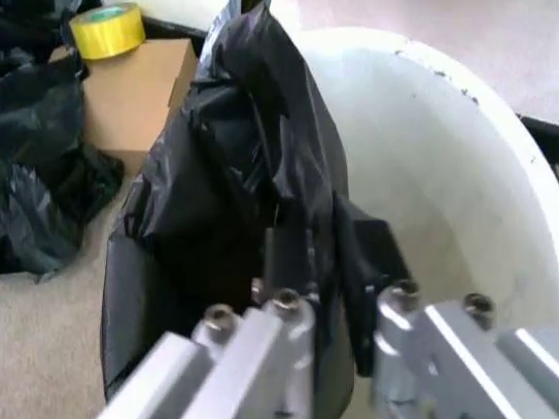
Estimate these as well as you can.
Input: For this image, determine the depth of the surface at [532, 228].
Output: About 18.4 centimeters.
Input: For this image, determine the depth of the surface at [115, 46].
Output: About 60.3 centimeters.
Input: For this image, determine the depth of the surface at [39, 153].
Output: About 50.1 centimeters.
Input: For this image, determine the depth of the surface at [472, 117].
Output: About 20.8 centimeters.
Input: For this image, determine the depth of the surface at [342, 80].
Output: About 25.1 centimeters.
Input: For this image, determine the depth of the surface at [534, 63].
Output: About 38.4 centimeters.
